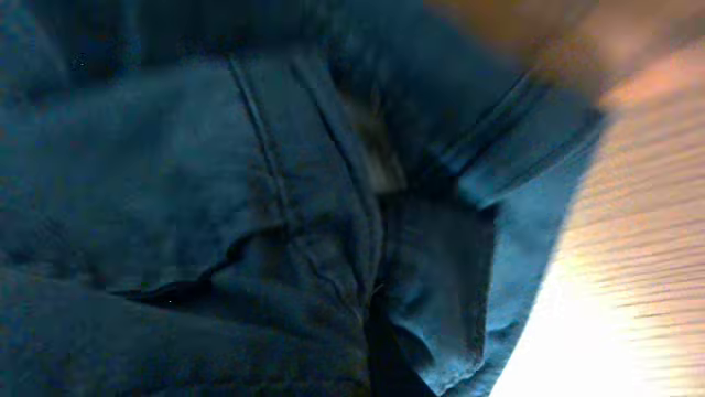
Please tell me the depth of the spot at pixel [563, 343] as seen from the camera. Report lengths in cm. -> 14.6 cm
Depth reading at the spot at pixel [615, 171], in cm? -> 11.2 cm
How far is the spot at pixel [285, 133] away from the spot at pixel [563, 343], in cm? -> 13.9 cm
Judging by depth only, is the spot at pixel [616, 331] nearer to the viewer than the spot at pixel [648, 39]? -> No
